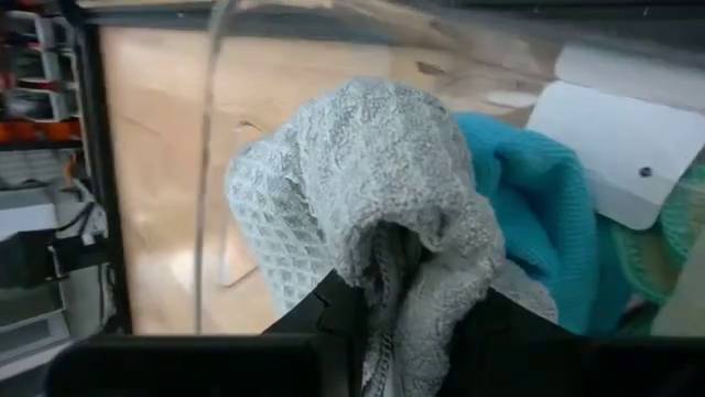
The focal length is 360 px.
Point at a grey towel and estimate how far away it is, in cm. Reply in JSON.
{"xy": [356, 202], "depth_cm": 7.4}
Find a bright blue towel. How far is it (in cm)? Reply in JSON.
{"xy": [530, 178], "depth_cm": 12.1}
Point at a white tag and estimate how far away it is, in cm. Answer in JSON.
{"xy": [635, 138], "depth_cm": 12.2}
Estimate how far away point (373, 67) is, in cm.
19.6
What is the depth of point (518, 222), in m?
0.118
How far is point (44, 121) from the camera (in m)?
1.889
